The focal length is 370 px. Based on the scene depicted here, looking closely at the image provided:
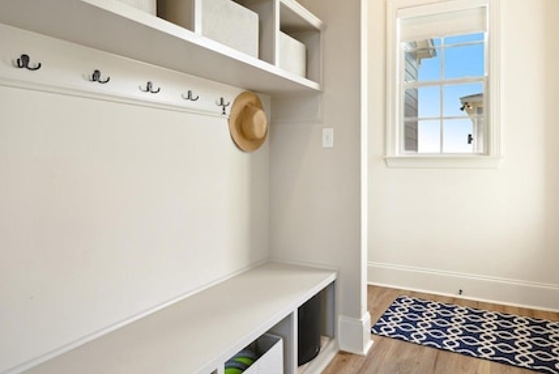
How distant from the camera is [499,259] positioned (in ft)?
8.91

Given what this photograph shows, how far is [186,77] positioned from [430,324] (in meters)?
2.10

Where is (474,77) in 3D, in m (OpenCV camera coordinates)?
(1.56, -0.87, 2.78)

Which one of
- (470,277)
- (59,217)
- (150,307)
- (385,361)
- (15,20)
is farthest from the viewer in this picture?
(470,277)

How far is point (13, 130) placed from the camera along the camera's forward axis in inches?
44.0

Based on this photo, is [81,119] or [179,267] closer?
[81,119]

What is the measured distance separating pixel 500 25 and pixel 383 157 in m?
1.34

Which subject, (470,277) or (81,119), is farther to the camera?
(470,277)

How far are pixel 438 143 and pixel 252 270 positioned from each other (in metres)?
1.89

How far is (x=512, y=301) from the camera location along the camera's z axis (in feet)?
8.81

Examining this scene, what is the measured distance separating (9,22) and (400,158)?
105 inches

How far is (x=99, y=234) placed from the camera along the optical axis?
1.35 meters

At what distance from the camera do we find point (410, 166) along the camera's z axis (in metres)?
3.02

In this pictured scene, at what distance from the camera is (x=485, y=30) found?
8.77 feet

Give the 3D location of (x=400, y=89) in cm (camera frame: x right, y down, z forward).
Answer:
(105, -84, 307)

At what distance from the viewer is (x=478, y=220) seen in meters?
2.78

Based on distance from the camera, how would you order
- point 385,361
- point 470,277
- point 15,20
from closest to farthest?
point 15,20 → point 385,361 → point 470,277

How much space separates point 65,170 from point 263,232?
1.17 meters

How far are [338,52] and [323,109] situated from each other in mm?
323

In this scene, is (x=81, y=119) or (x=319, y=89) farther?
(x=319, y=89)

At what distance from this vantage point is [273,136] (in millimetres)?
2224

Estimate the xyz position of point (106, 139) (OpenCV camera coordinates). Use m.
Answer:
(-0.60, -0.17, 1.35)

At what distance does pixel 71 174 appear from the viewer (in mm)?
1263
